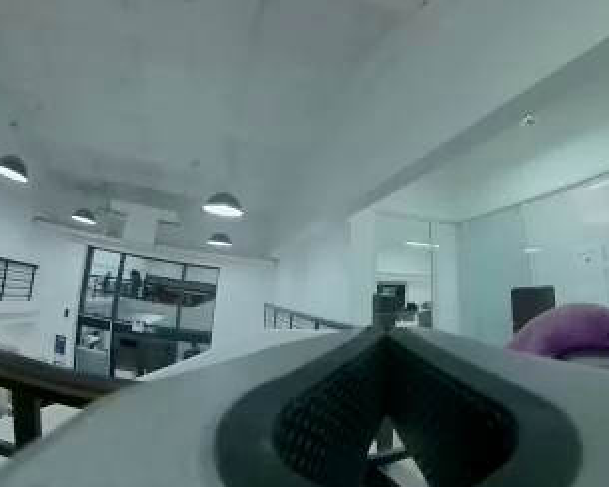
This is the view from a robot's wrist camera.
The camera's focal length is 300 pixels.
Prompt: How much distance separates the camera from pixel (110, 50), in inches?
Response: Close to 111.3 in.

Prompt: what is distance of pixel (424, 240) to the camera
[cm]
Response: I'd say 376.9 cm.

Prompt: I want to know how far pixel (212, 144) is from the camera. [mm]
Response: I'd say 4551 mm.

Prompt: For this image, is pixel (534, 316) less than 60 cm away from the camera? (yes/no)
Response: no

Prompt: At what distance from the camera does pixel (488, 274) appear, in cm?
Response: Its depth is about 322.4 cm.

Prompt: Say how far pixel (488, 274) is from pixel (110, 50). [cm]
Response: 515.2 cm or so.

